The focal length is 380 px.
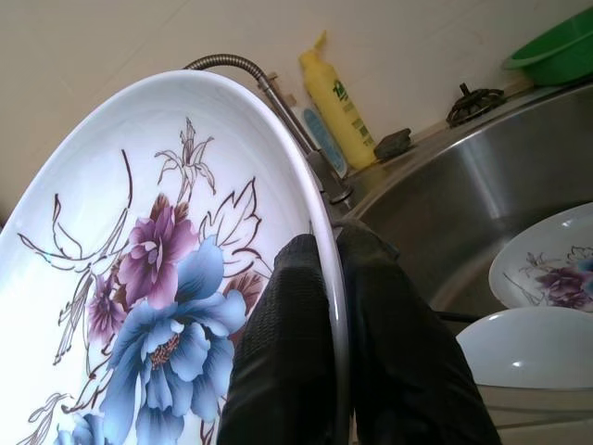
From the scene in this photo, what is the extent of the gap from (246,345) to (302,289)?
1.3 cm

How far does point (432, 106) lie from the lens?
1.787 ft

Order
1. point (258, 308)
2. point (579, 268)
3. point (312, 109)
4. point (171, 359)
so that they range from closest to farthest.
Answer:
1. point (258, 308)
2. point (171, 359)
3. point (579, 268)
4. point (312, 109)

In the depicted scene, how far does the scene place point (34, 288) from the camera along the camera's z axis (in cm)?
18.7

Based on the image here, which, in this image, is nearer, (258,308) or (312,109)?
(258,308)

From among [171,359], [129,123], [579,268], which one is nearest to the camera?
[171,359]

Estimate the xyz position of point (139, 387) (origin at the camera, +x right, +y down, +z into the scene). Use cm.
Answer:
(-5.7, 6.2, 13.7)

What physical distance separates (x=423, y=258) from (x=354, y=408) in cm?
43.3

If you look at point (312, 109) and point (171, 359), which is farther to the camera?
point (312, 109)

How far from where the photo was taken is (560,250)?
40.5 cm

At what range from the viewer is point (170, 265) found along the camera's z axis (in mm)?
147

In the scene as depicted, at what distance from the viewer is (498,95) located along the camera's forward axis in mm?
474

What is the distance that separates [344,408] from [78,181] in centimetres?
17.2

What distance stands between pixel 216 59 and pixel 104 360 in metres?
0.411

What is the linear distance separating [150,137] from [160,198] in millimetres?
27

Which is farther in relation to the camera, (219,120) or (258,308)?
(219,120)

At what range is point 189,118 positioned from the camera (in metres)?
0.145

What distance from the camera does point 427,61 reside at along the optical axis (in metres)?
0.521

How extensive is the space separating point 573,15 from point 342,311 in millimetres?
564

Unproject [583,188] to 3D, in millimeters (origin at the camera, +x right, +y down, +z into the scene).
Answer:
(314, -31, 408)

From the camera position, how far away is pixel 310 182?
8.4 centimetres

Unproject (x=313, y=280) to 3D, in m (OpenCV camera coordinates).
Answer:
(0.003, 0.012, 0.069)

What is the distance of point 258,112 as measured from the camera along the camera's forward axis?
10.6cm
